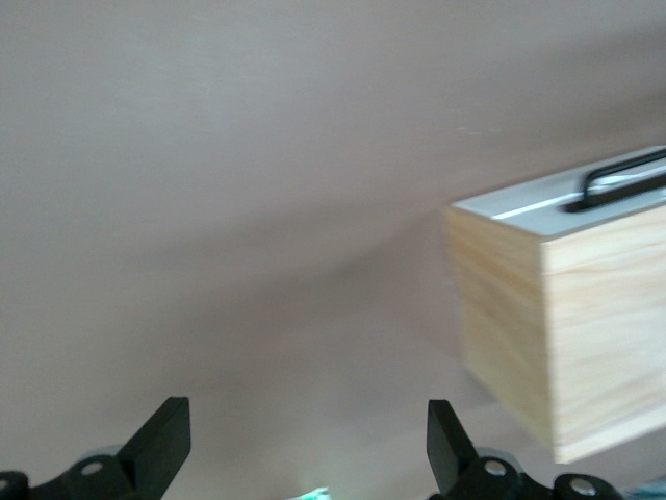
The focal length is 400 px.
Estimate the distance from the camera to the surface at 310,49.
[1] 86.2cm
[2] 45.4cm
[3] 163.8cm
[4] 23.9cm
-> [2]
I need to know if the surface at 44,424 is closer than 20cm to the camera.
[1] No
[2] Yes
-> [1]
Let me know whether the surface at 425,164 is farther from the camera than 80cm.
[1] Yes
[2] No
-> [2]
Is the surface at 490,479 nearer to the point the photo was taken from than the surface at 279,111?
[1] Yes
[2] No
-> [1]
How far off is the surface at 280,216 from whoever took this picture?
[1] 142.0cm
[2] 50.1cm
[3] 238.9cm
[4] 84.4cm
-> [2]
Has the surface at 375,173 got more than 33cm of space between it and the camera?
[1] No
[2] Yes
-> [2]
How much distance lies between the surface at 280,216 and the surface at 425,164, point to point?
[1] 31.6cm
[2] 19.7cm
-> [2]
